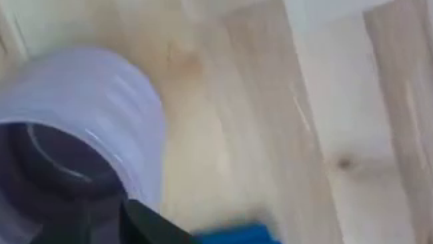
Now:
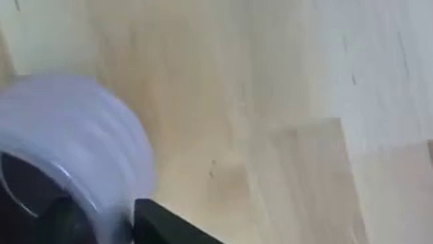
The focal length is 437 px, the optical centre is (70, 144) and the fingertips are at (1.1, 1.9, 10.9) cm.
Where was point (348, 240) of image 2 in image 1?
[294, 111]
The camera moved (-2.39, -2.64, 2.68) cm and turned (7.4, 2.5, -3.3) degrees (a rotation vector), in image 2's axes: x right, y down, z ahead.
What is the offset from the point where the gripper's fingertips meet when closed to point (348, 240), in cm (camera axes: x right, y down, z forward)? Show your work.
In image 1: (294, 111)
Lens distortion: small
Without the rotation = (294, 111) rotated by (-7.4, -2.5, 3.3) degrees = (270, 180)
Shift in x = 270 − 348 = -78 px
Pixels from centre = 270 − 70 = 200 px
Depth = (focal length × move right − pixels from centre × move ahead) ÷ shift = (437 × (-2.39) − 200 × 2.68) ÷ (-78) = (-1044.43 − 536) ÷ (-78) = -1580.43 ÷ (-78) = 20.3 cm
Right of the camera ≈ 13.1 cm
Down from the camera ≈ 4.5 cm
Offset = (right, down, depth) − fingertips = (13.1, 4.5, 20.3) − (1.1, 1.9, 10.9) = (12.0, 2.6, 9.4) cm
Between the fingers? no
